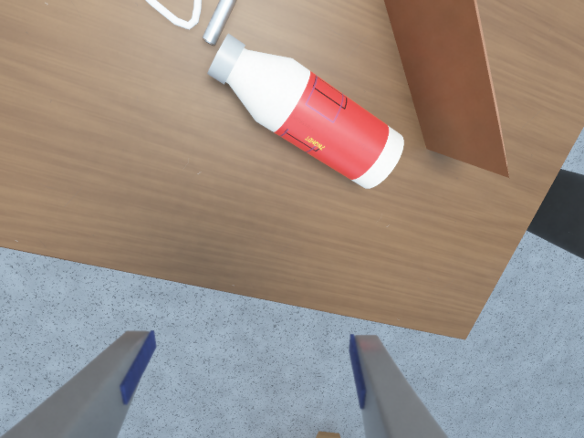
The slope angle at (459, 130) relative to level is 90 degrees.
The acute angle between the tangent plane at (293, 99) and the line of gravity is 88 degrees.
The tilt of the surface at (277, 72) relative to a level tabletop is 35 degrees.
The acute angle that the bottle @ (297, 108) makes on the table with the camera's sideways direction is 32 degrees.
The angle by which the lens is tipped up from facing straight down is 23 degrees.
